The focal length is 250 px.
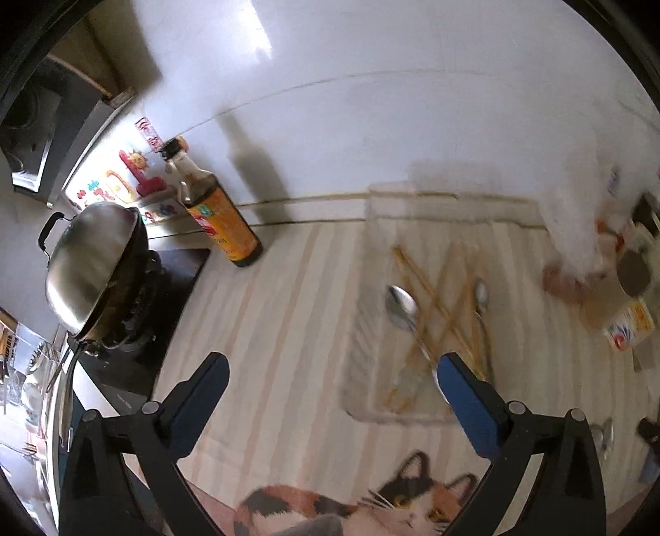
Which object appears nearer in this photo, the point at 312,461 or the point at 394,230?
the point at 312,461

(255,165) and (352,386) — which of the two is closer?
(352,386)

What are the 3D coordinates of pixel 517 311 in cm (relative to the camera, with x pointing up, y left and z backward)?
(-4.0, -23.8, -26.0)

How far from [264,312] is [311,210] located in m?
0.188

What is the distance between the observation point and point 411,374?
0.264 meters

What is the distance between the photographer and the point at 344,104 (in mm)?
255

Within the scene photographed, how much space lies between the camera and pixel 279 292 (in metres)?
0.375

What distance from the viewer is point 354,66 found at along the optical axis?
0.206 m

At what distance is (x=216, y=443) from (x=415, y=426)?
25.9cm

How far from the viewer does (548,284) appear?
0.253 metres

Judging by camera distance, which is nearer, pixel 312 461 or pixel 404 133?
pixel 312 461

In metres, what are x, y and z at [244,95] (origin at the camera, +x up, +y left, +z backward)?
(0.246, 0.116, -0.255)

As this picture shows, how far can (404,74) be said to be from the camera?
202mm

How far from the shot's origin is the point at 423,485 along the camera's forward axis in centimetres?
19.0

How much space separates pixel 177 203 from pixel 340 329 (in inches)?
18.29

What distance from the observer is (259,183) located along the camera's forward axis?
40.1 centimetres

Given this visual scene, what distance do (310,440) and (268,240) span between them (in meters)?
0.334

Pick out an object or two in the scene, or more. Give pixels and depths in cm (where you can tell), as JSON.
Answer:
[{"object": "clear plastic tray", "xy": [362, 329]}, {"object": "soy sauce bottle", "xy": [214, 214], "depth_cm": 32.2}, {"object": "wok", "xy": [91, 264]}, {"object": "white plastic bag", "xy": [577, 198]}]
